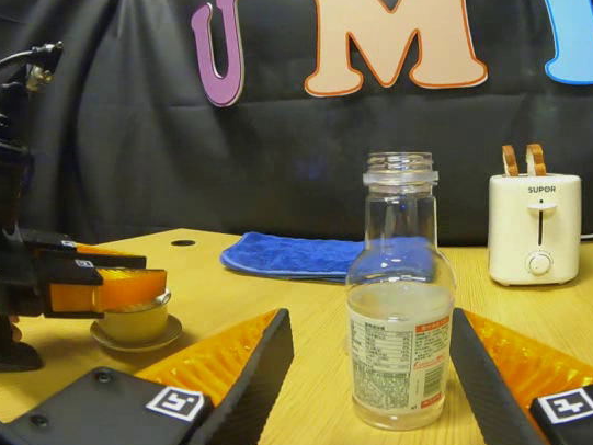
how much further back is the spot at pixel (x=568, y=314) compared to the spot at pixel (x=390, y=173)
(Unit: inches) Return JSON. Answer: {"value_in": 5}
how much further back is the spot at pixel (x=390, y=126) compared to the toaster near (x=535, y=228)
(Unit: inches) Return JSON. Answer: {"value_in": 11}
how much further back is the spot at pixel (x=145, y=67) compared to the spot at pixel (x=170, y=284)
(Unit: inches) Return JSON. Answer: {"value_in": 16}
